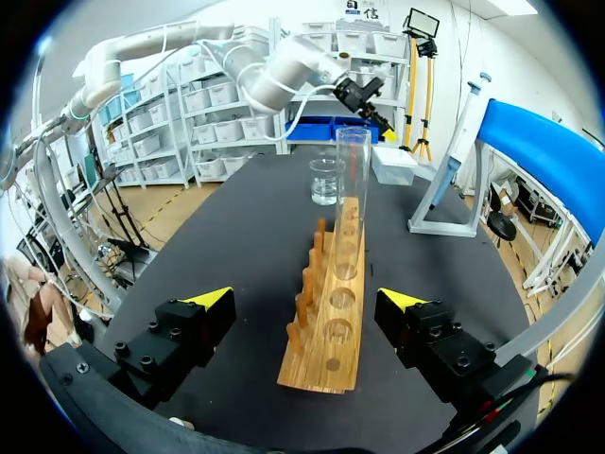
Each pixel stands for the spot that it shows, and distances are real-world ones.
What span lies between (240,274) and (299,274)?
0.292ft

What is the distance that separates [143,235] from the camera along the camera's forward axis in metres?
1.572

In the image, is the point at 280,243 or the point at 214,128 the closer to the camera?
the point at 280,243

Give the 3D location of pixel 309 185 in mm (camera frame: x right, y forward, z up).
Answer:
(8, 503, 89)

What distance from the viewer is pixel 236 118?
1918 millimetres

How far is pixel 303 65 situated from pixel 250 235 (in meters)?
0.350

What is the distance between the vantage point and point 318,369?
106 millimetres

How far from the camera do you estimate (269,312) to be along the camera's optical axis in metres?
0.231

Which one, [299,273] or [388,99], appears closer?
[299,273]

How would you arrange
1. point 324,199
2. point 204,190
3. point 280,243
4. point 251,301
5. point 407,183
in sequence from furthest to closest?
1. point 204,190
2. point 407,183
3. point 324,199
4. point 280,243
5. point 251,301

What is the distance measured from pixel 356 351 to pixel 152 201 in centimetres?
295.9

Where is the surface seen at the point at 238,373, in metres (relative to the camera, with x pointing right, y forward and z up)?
(-0.075, 0.163, -0.168)

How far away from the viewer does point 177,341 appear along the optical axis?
0.046 m

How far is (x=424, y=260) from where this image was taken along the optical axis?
0.282 m

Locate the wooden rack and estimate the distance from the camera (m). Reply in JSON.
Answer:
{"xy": [326, 331], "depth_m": 0.131}

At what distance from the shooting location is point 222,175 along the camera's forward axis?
2.191 metres

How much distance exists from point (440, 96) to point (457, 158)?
7.602 ft

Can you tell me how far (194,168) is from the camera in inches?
84.43
